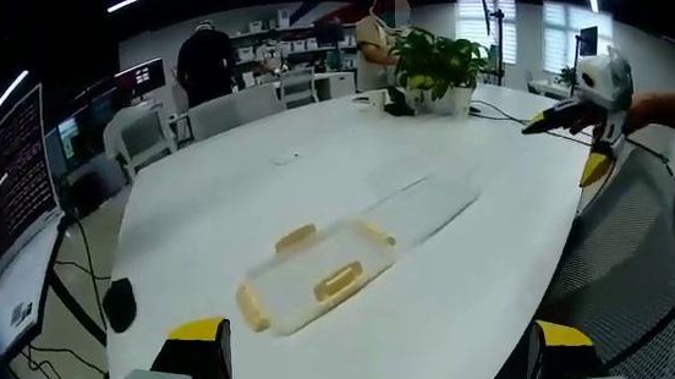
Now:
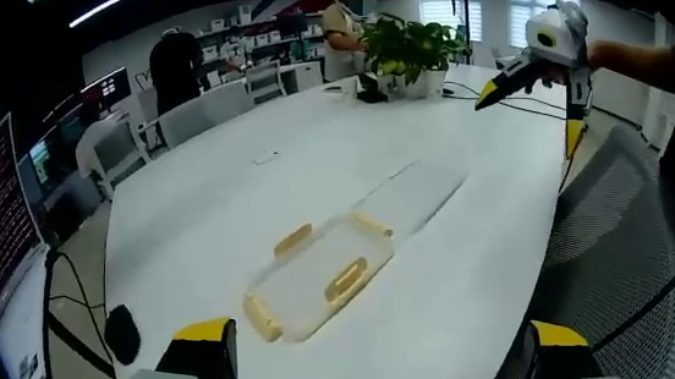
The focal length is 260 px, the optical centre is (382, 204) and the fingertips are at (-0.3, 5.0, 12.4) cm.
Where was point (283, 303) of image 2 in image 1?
[275, 298]
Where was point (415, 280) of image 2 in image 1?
[410, 290]
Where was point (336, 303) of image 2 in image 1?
[326, 304]
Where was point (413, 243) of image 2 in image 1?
[417, 254]
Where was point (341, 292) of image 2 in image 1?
[332, 293]
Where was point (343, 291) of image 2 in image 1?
[333, 292]
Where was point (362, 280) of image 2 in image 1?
[357, 284]
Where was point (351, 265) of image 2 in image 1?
[344, 268]
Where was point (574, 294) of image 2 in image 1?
[579, 316]
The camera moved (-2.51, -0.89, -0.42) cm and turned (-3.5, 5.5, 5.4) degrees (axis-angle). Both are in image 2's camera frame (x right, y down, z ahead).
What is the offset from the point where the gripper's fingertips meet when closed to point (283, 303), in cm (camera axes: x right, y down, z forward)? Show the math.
In image 1: (275, 298)
Lens distortion: large, but it mostly cancels out here
With the camera's turn undone = (275, 298) rotated by (3.5, -5.5, -5.4) degrees = (256, 295)
Parallax in x = 256 − 283 = -27 px
Pixels from centre = 256 − 382 = -126 px
Depth = (focal length × move right − pixels from centre × move ahead) ÷ parallax = (260 × (-2.51) − (-126) × (-0.42)) ÷ (-27) = (-652.6 − 52.92) ÷ (-27) = -705.52 ÷ (-27) = 26.1 cm
Right of the camera ≈ -11.2 cm
Down from the camera ≈ 11.2 cm
Offset = (right, down, depth) − fingertips = (-11.2, 11.2, 26.1) − (-0.3, 5.0, 12.4) = (-10.9, 6.2, 13.7) cm
If I closed now, would that point be between the fingertips? no
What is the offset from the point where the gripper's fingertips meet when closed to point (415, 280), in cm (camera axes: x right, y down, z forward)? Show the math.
In image 1: (410, 290)
Lens distortion: small
With the camera's turn undone = (410, 290) rotated by (3.5, -5.5, -5.4) degrees = (392, 270)
Parallax in x = 392 − 415 = -23 px
Pixels from centre = 392 − 382 = 10 px
Depth = (focal length × move right − pixels from centre × move ahead) ÷ parallax = (260 × (-2.51) − 10 × (-0.42)) ÷ (-23) = (-652.6 − (-4.2)) ÷ (-23) = -648.4 ÷ (-23) = 28.2 cm
Right of the camera ≈ 3.6 cm
Down from the camera ≈ 8.6 cm
Offset = (right, down, depth) − fingertips = (3.6, 8.6, 28.2) − (-0.3, 5.0, 12.4) = (3.9, 3.6, 15.8) cm
If I closed now, would that point be between the fingertips? no
